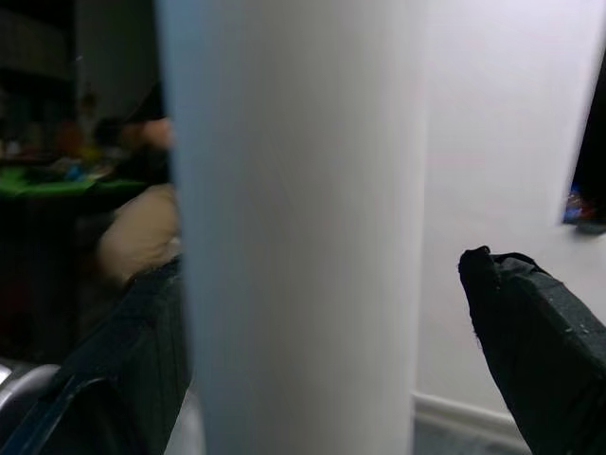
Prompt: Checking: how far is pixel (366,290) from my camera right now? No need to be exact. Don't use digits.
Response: Six centimetres

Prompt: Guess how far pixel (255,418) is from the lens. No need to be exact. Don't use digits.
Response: Seven centimetres

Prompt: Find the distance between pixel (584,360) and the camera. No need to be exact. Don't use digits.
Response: Six centimetres

